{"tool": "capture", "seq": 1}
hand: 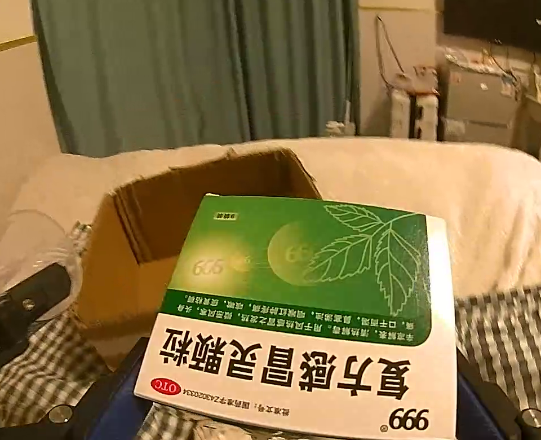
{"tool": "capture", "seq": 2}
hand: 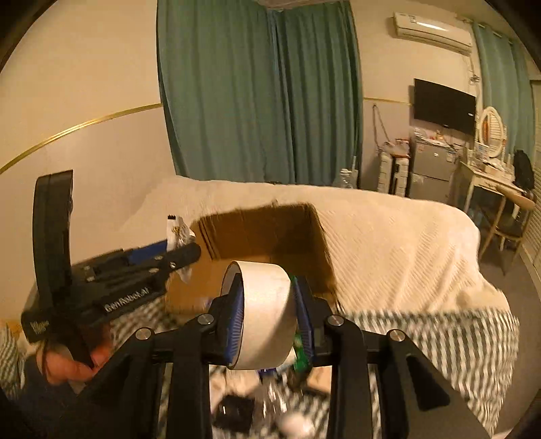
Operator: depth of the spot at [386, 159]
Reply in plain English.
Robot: Somewhere near 1.56 m.
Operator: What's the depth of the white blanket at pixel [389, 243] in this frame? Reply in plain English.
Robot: It's about 0.48 m away.
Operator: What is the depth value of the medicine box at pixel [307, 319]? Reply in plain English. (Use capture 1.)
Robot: Its depth is about 0.09 m.
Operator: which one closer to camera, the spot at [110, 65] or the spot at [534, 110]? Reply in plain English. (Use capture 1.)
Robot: It's the spot at [110, 65].
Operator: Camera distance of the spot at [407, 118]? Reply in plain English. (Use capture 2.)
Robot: That's 1.52 m.
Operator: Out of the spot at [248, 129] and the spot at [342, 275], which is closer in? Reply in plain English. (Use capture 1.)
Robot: The spot at [342, 275] is closer to the camera.
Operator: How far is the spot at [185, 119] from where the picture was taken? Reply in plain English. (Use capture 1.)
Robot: Somewhere near 1.92 m.
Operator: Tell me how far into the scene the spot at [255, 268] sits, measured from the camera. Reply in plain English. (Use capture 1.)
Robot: That's 0.10 m.
